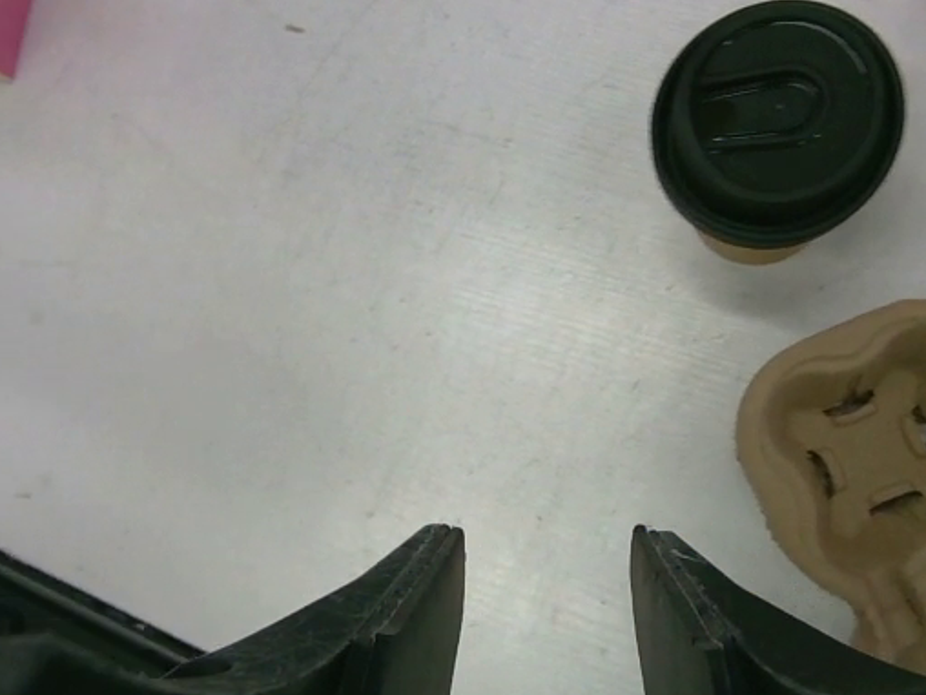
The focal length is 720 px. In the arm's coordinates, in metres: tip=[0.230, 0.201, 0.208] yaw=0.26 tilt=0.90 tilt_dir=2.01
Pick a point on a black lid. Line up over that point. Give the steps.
Black lid: pixel (781, 104)
Where the gripper would land: (631, 457)
Gap right in the image ≈ 0.061 m
Gap up in the image ≈ 0.127 m
Image right, in the arm's axes = (cos(yaw), sin(yaw)) = (cos(0.26), sin(0.26)) = (0.966, 0.257)
Image up, in the arm's axes = (-sin(yaw), cos(yaw)) = (-0.257, 0.966)
Move = gap right × image right + gap up × image up = 0.061 × (0.966, 0.257) + 0.127 × (-0.257, 0.966) = (0.026, 0.138) m
New position = tip + move = (0.230, 0.201) + (0.026, 0.138) = (0.256, 0.339) m
Length of the move = √(0.026² + 0.138²) = 0.140 m
Already lined up (within 0.02 m)? 0.140 ≥ 0.02, so no
